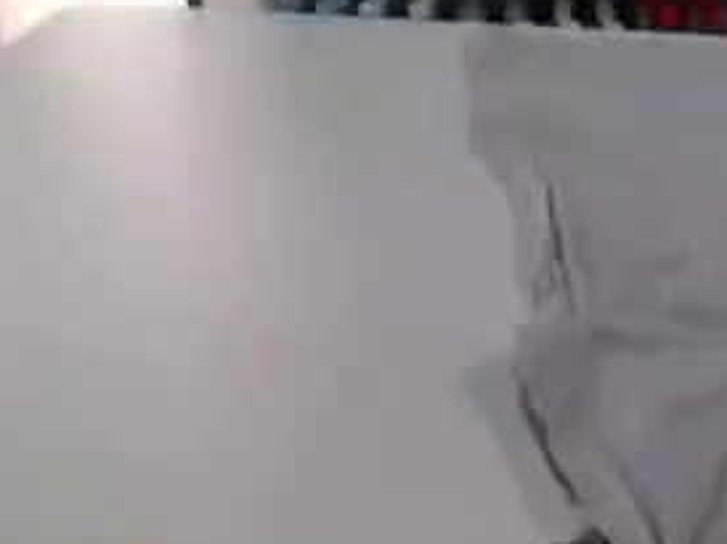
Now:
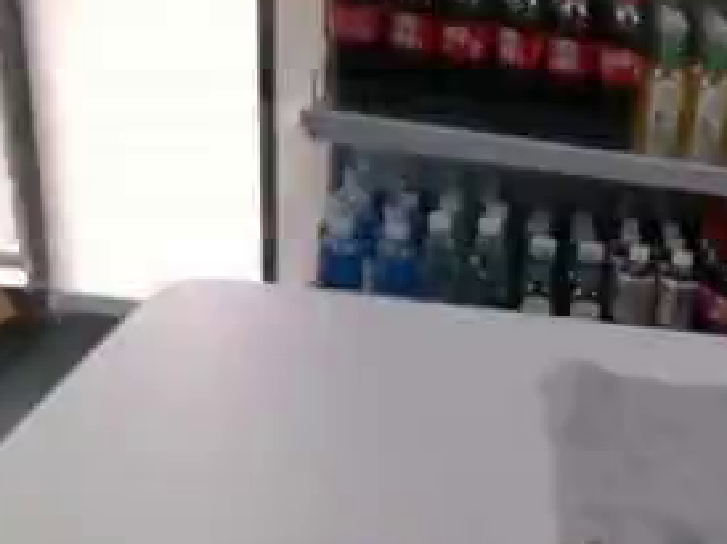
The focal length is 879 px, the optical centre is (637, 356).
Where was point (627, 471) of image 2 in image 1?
[476, 121]
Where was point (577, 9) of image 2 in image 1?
out of view
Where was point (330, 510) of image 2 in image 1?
[215, 150]
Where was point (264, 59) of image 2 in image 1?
out of view
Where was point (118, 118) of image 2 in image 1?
out of view
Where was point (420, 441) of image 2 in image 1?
[296, 108]
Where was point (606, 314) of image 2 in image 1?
hidden
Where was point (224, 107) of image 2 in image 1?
out of view
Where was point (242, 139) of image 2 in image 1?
out of view
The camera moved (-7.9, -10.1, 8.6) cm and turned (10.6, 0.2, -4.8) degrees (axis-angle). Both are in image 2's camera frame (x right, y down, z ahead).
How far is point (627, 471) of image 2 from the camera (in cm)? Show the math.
Same point in image 1: (476, 121)
Lens distortion: small
Corrected for the turn = (476, 121) rotated by (-10.6, -0.2, 4.8) degrees = (491, 276)
Parallax in y = 276 - 471 = -195 px
Pixels from centre = 276 - 356 = -80 px
Depth = (focal length * move down - pixels from centre * move ahead) / parallax = (879 * (-10.1) - (-80) * 8.6) / (-195) = (-8877.9 - (-688)) / (-195) = -8189.9 / (-195) = 42.0 cm
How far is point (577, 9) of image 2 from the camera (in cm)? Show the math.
Same point in image 1: out of view, so can't triangulate
Depth by eye ~ 118.1 cm
